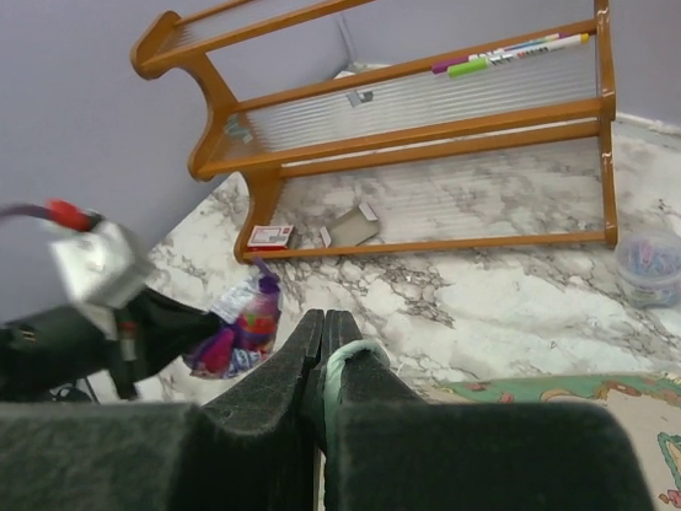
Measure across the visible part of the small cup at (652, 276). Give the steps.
Real size ≈ 7.4 cm
Opposite edges: (652, 226), (652, 306)
Apparent size = 306 - 226 = 80 px
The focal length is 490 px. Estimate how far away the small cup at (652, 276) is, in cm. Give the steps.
Depth = focal length · real size / apparent size = 490 · 7.4 / 80 = 45.3 cm
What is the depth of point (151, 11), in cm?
73.6
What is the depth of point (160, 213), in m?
0.88
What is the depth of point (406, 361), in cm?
52.7
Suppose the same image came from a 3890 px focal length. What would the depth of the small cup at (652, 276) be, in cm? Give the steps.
Depth = focal length · real size / apparent size = 3890 · 7.4 / 80 = 359.8 cm
